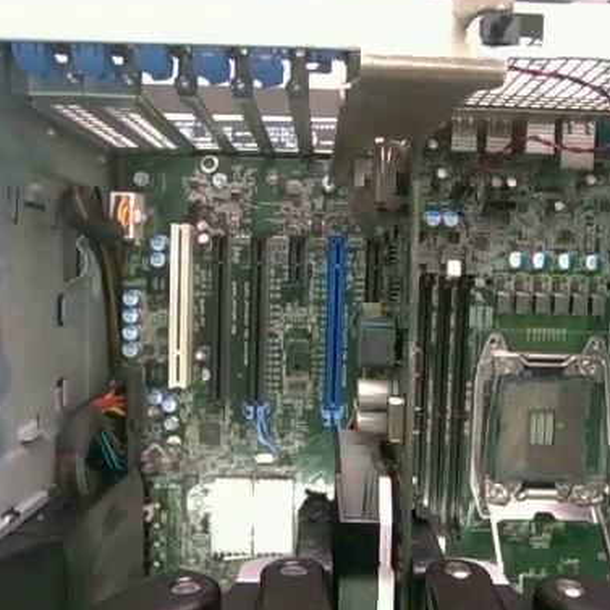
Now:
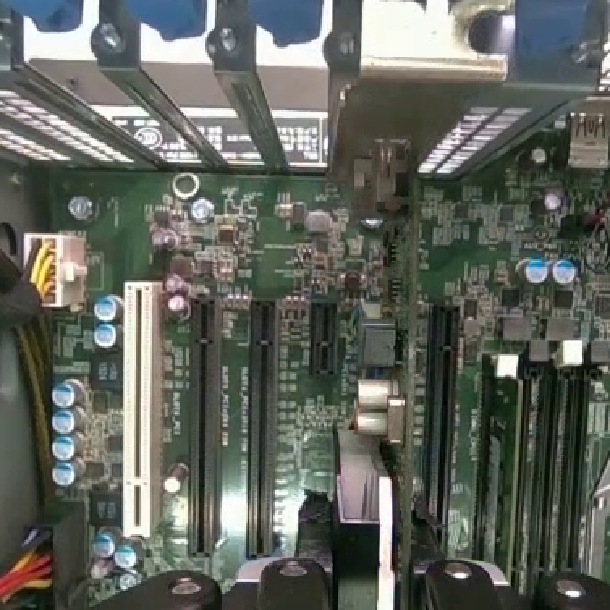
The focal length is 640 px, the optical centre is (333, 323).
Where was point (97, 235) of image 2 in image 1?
[152, 196]
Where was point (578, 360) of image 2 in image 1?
[458, 272]
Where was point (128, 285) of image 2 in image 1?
[173, 226]
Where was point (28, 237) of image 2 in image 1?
[113, 194]
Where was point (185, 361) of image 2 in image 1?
[208, 278]
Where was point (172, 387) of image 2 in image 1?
[199, 295]
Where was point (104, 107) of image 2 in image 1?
[169, 114]
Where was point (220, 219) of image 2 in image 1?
[231, 186]
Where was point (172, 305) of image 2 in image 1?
[200, 239]
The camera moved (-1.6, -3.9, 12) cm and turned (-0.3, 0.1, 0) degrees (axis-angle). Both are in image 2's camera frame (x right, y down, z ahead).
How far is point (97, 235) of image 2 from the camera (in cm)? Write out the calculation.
Same point in image 1: (152, 196)
Lens distortion: small
Corrected for the turn = (152, 196) rotated by (0.3, -0.1, 0) degrees = (151, 192)
Disparity in x = 151 - 97 = 54 px
Pixels from centre = 151 - 333 = -182 px
Depth = (focal length * move right - pixels from centre * move ahead) / disparity = (640 * (-1.6) - (-182) * 12) / 54 = (-1024 - (-2184)) / 54 = 1160 / 54 = 21.5 cm
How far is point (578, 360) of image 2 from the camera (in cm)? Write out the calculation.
Same point in image 1: (458, 272)
Lens distortion: small
Corrected for the turn = (458, 272) rotated by (0.3, -0.1, 0) degrees = (457, 269)
Disparity in x = 457 - 578 = -121 px
Pixels from centre = 457 - 333 = 124 px
Depth = (focal length * move right - pixels from centre * move ahead) / disparity = (640 * (-1.6) - 124 * 12) / (-121) = (-1024 - 1488) / (-121) = -2512 / (-121) = 20.8 cm
